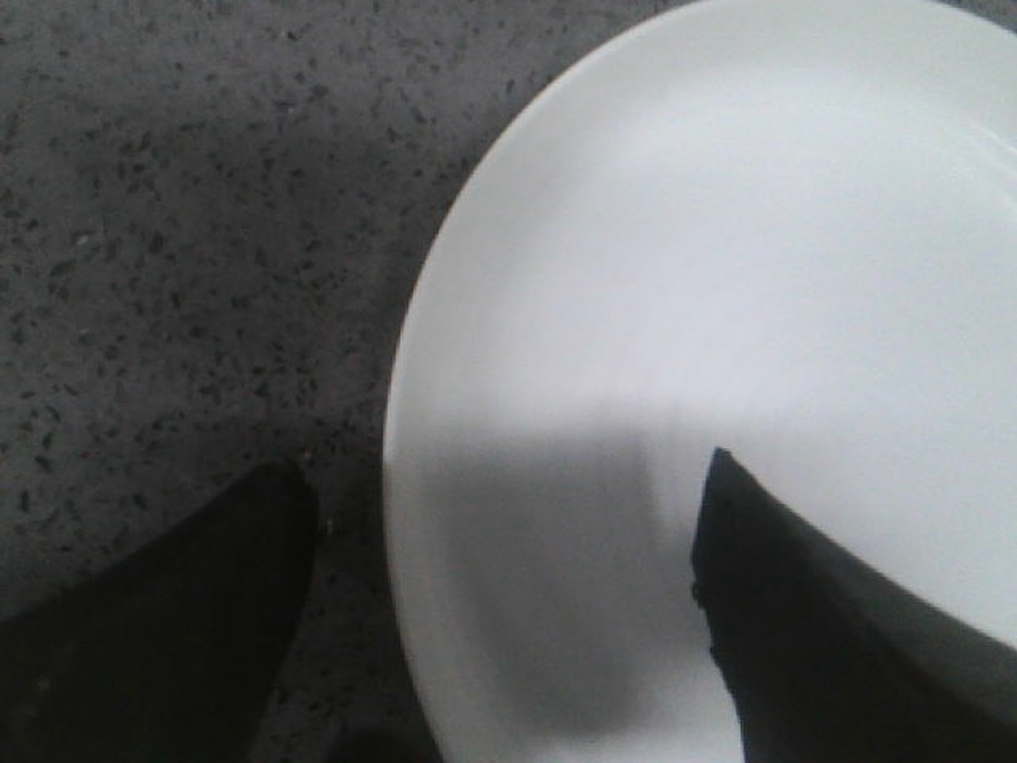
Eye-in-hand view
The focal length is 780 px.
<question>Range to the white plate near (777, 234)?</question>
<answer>roughly 164 mm</answer>
